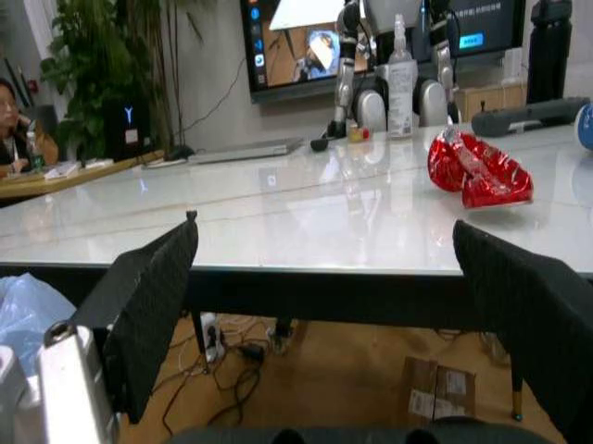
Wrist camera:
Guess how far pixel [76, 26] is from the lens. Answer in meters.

2.372 meters

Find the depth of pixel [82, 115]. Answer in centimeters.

249.8 centimeters

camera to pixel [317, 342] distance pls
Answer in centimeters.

149.9 centimeters

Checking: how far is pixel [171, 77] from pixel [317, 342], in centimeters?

229.9 centimeters

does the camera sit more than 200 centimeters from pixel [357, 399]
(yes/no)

no

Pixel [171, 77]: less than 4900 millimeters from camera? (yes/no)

yes

